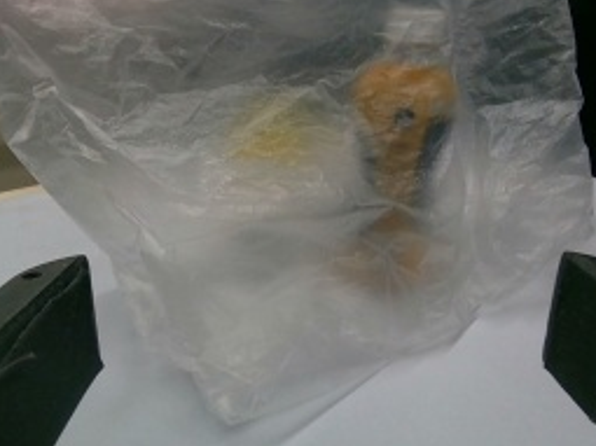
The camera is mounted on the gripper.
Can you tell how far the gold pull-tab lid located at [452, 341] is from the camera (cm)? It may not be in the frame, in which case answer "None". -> None
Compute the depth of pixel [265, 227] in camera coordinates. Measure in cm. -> About 23 centimeters.
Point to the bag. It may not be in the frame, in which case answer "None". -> [162, 138]
